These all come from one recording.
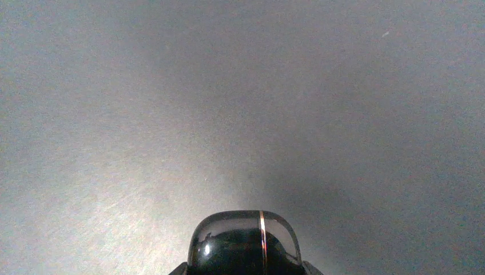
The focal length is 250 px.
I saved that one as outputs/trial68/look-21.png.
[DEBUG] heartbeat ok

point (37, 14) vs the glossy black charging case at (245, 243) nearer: the glossy black charging case at (245, 243)
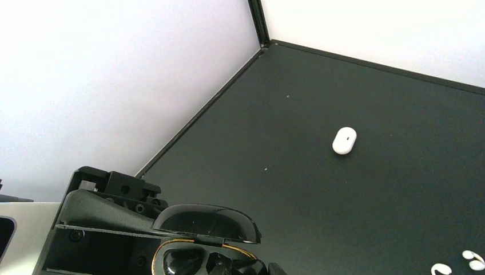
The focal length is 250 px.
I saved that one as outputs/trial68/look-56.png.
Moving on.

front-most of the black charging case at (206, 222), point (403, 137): the black charging case at (206, 222)
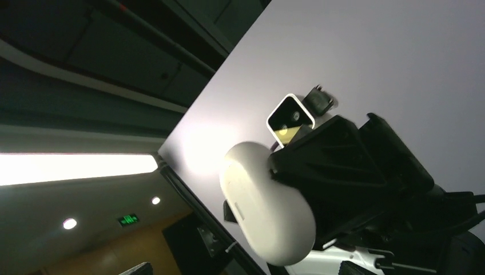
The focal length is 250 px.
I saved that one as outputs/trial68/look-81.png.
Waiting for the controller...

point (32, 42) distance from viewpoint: 1914 mm
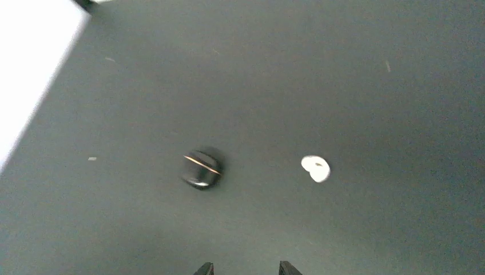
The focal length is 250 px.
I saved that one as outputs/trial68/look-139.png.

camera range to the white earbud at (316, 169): 268 mm
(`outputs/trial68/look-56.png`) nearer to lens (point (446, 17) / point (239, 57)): point (446, 17)
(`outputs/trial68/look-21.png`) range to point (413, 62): 196 mm
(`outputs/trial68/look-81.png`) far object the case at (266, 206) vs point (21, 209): point (21, 209)
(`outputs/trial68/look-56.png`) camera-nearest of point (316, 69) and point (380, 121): point (380, 121)
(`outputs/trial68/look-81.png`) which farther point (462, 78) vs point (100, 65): point (100, 65)
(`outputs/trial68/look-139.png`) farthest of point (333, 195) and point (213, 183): point (213, 183)
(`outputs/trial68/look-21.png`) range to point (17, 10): 206 mm
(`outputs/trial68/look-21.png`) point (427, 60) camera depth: 196 mm
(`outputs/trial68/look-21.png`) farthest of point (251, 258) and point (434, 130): point (434, 130)
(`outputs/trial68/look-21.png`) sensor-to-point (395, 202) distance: 176 mm
